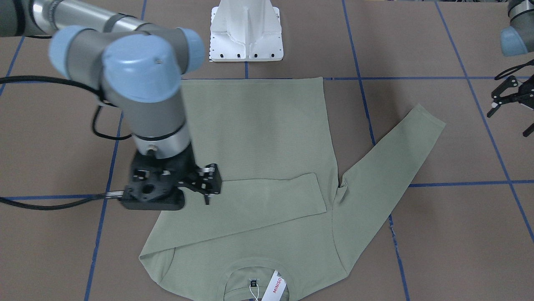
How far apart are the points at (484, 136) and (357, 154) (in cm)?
45.1
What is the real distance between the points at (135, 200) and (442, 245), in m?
0.796
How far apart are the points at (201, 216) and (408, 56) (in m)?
0.928
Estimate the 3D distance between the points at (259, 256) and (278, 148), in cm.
32.1
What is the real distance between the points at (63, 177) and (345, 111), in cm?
88.0
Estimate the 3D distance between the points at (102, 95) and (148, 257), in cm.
53.5
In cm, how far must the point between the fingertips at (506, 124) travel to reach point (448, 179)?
21.9
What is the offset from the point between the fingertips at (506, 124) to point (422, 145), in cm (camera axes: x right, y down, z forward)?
-11.3, 4.7, 18.7
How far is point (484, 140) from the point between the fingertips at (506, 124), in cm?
23.1
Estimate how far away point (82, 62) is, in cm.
34.7
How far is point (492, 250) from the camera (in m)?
0.788
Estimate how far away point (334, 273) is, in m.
0.747
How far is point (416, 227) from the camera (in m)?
0.812
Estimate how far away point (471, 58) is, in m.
1.084
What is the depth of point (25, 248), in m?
0.746
